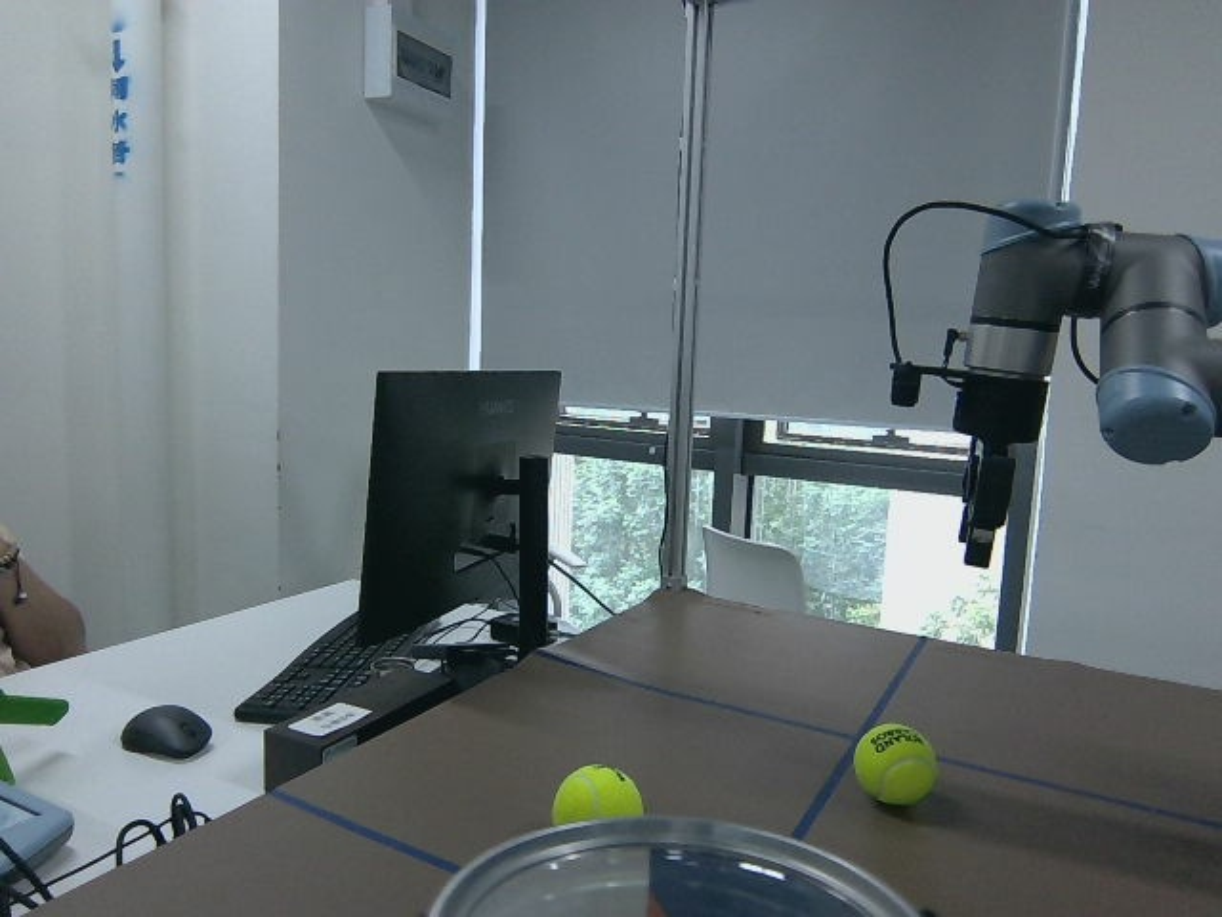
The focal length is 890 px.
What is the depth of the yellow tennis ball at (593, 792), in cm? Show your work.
Actual size ≈ 6.3 cm
Opposite edges: (553, 797), (637, 788)
Size in pixels = sqrt((637 - 553)^2 + (797 - 788)^2) = 84 px
Distance = focal length * actual size / size in pixels = 890 * 6.3 / 84 = 66.8 cm
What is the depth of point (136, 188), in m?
2.244
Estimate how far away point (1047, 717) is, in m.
0.976
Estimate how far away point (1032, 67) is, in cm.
219.5
